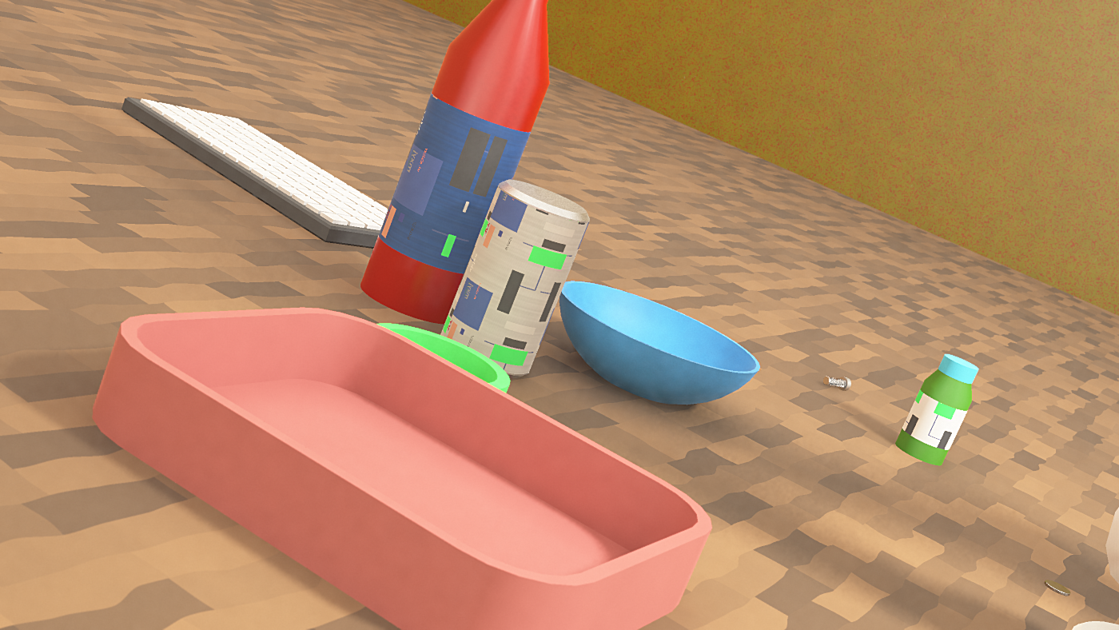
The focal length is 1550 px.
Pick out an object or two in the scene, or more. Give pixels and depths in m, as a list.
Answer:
- can [516,274]: 1.023 m
- bottle [938,411]: 1.282 m

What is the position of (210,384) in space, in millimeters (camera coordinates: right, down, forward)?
(-182, 36, 808)

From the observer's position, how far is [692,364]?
109.0 centimetres

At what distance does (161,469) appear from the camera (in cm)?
69.3

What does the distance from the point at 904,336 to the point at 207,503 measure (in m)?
1.341

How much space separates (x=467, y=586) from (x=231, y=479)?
0.123 meters

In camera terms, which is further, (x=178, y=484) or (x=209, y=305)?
(x=209, y=305)

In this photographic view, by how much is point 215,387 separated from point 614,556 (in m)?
0.226

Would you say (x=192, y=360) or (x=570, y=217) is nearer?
(x=192, y=360)

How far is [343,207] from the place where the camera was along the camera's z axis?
1.281m

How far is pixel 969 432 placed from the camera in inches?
58.22

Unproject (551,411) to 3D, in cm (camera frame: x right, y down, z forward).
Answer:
(-0.5, 6.3, 101.7)

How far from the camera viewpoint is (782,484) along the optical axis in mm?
1062

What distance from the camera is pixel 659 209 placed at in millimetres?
2121

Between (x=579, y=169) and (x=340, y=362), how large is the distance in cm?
134.9

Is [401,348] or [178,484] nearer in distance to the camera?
[178,484]

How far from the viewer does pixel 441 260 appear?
1.097 metres

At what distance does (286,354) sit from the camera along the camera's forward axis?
2.809 feet
